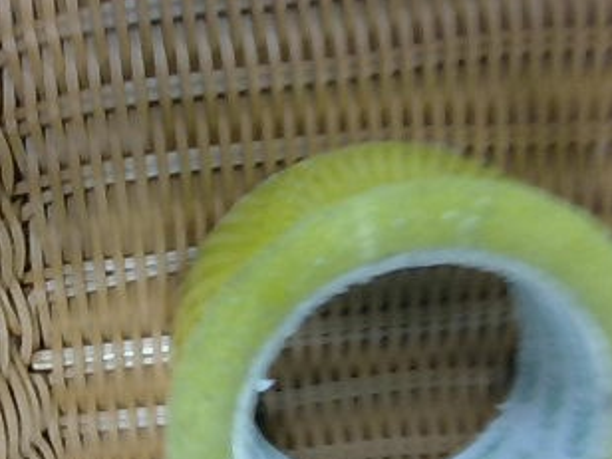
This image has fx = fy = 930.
How far is the point at x=50, y=46 from where the picture was taken in metres? Roughly is fine. Reply in plain English.
Estimated at 0.22 m.
Is the gap between the camera and the point at x=344, y=96 smaller than 0.13 m? Reply YES or NO.
NO.
Of the point at x=422, y=293 and the point at x=523, y=203, which sits deeper in the scene? Reply in plain English.
The point at x=422, y=293, it's more distant.
The point at x=70, y=215 is less than 0.1 m from camera, true? Reply YES or NO.
NO.
For this image, determine the depth of the point at x=72, y=308. I need it in metres. Roughly is fine. Reply in plain English.
About 0.24 m from the camera.
